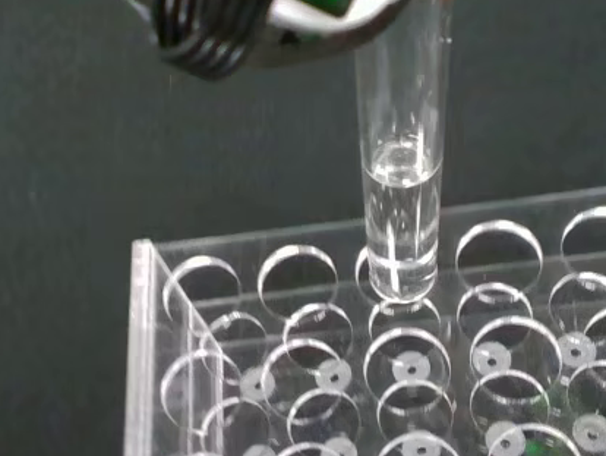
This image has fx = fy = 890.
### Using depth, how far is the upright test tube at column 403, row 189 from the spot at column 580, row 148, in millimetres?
151

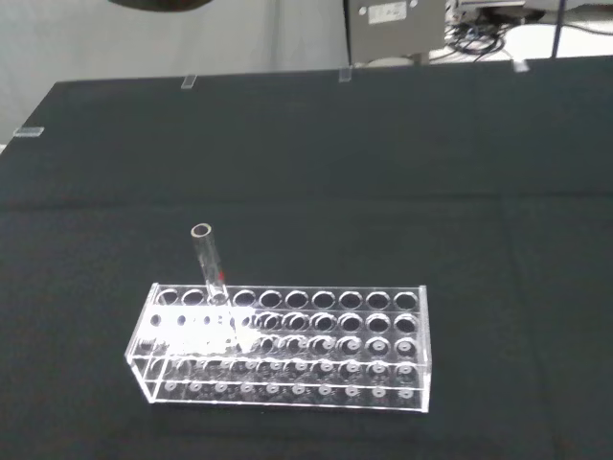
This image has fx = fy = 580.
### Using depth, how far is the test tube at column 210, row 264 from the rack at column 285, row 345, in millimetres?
101

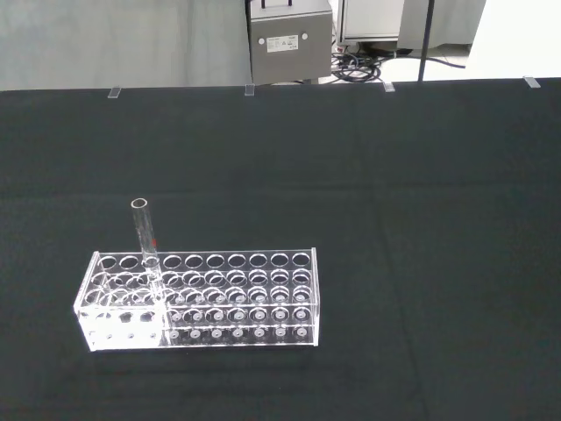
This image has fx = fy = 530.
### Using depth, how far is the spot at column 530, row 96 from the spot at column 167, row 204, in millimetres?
720

